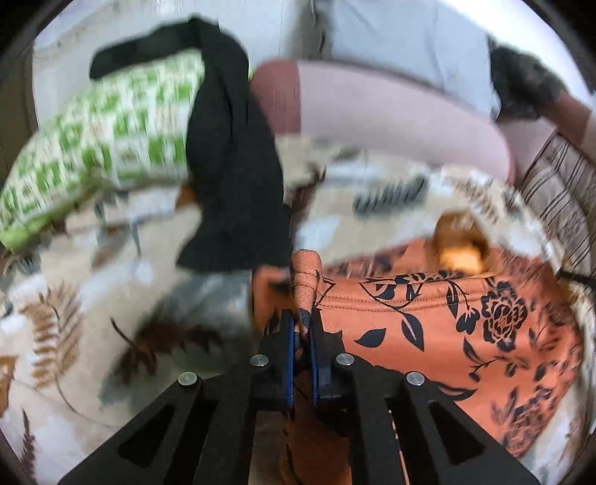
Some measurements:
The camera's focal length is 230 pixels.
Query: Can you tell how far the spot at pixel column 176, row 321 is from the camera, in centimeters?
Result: 16.9 cm
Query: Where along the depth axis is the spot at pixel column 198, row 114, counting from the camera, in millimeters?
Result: 207 mm
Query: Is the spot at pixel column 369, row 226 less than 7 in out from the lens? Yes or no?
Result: no
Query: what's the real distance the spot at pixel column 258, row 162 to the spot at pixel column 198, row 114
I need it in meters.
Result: 0.096 m
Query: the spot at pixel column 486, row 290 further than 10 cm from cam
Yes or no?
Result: yes
